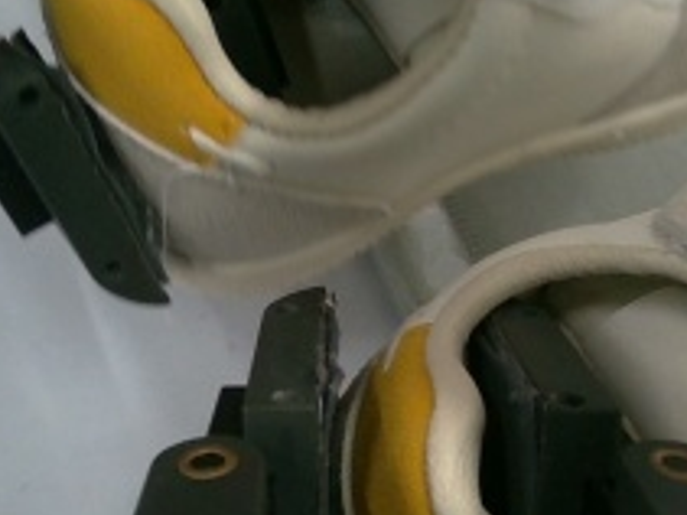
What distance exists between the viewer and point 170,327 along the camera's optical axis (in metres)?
0.156

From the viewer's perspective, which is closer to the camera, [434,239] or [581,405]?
[581,405]

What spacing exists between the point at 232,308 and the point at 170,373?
0.020m

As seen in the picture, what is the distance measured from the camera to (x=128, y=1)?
8.1cm

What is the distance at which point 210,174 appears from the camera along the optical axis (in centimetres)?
9.1

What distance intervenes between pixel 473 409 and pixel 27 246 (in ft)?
0.385

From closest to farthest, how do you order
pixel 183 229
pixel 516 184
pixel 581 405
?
pixel 581 405 < pixel 183 229 < pixel 516 184

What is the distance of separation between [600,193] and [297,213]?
0.387 ft

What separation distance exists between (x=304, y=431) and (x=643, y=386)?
0.044 metres

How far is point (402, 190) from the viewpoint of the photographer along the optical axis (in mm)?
100

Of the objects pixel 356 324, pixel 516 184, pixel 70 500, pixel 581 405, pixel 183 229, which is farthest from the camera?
pixel 516 184

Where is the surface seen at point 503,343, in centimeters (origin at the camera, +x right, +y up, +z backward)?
(1.9, -1.0, -8.4)

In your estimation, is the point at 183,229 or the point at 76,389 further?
the point at 76,389

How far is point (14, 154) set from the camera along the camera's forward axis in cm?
9.8

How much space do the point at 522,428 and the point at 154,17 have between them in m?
0.061

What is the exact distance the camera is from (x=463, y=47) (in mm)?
89

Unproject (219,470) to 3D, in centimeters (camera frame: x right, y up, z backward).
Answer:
(-1.2, -2.1, -6.8)

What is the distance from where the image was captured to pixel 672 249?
89mm

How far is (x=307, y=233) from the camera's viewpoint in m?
0.102

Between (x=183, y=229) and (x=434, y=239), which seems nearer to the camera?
(x=183, y=229)

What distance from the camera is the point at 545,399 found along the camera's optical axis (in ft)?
0.235

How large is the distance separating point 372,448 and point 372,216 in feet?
0.113

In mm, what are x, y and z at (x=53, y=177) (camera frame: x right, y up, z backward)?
(-38, 10, -94)
